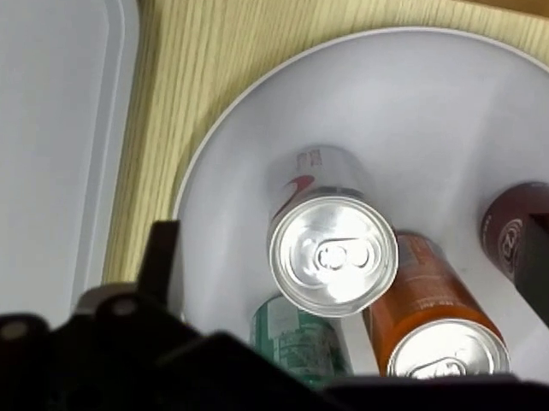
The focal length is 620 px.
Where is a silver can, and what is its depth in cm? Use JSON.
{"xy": [332, 235], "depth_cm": 26.7}
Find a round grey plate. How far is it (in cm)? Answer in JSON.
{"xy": [461, 121], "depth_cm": 35.3}
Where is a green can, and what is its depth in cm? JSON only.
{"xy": [293, 337], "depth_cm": 32.8}
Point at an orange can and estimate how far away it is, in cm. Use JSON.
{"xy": [434, 335], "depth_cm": 27.7}
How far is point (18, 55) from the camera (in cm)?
35.4
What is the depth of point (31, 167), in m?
0.369
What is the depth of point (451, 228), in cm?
36.9
